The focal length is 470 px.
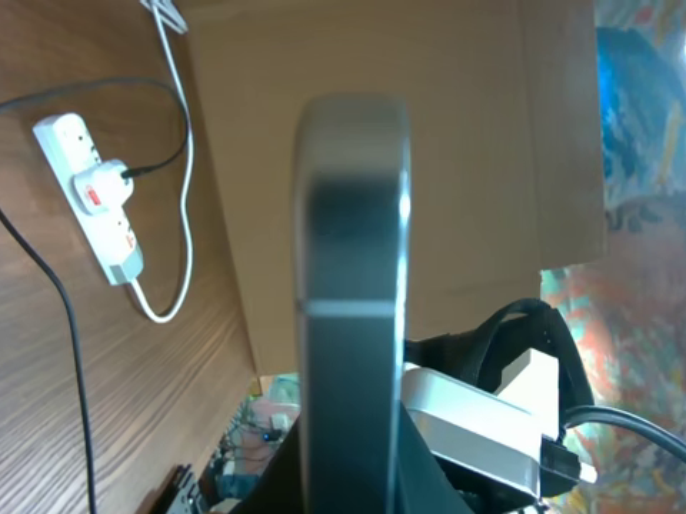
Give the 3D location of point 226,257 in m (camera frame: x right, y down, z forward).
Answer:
(-0.240, 0.002, 0.969)

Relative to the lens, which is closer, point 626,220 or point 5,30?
point 5,30

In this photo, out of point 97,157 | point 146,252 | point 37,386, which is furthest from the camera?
point 146,252

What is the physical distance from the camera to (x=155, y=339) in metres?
0.666

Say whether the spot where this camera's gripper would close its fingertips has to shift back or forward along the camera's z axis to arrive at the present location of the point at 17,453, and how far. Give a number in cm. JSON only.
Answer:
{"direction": "forward", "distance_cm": 32.5}

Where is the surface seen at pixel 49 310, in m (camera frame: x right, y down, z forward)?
(-0.297, 0.054, 0.477)

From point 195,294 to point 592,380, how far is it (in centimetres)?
241.5

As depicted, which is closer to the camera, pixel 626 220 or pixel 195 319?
pixel 195 319

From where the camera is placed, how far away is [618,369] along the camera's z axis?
2.456 metres

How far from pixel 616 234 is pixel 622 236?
0.031 meters

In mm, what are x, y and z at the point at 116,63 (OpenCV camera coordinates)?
(-315, -270, 654)

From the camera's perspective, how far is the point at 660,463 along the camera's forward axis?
2.535 meters

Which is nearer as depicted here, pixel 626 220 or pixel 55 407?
pixel 55 407

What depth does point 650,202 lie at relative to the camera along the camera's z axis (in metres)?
2.258

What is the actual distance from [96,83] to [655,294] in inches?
104.89

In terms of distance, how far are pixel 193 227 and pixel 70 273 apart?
326 mm

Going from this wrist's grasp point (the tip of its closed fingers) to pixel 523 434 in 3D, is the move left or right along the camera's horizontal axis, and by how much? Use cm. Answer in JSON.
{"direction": "right", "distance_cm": 4.6}

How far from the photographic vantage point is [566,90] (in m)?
0.863

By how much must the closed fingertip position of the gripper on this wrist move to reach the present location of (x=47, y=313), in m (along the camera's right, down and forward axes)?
(-0.300, 0.023, 0.379)

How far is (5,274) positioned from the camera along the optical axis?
1.415 ft

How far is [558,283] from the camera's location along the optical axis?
239.1 cm

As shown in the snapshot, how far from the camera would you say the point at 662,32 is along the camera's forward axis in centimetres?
207.9

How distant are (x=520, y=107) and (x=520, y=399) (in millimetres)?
869

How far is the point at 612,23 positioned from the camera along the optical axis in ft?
6.894

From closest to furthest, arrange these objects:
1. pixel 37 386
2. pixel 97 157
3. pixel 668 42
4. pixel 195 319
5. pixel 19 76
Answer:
1. pixel 37 386
2. pixel 19 76
3. pixel 97 157
4. pixel 195 319
5. pixel 668 42

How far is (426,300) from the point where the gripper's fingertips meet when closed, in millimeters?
917

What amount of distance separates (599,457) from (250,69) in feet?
9.170
